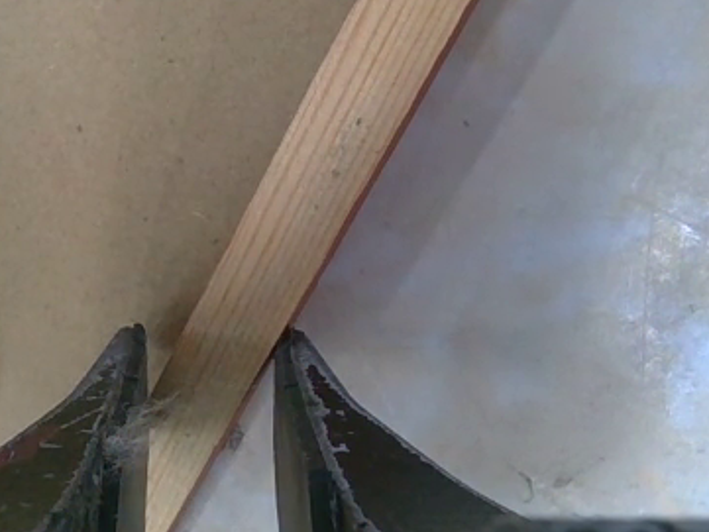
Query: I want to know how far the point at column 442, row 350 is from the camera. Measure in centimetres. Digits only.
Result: 14.9
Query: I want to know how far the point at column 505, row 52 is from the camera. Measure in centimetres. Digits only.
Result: 13.3
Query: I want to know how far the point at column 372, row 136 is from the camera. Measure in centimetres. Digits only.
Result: 13.0
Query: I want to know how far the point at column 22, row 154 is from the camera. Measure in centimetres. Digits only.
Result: 14.6
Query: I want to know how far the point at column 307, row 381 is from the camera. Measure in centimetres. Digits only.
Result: 11.8
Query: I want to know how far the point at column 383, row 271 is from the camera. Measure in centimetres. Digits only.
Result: 14.7
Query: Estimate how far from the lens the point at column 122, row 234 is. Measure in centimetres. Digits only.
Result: 14.7
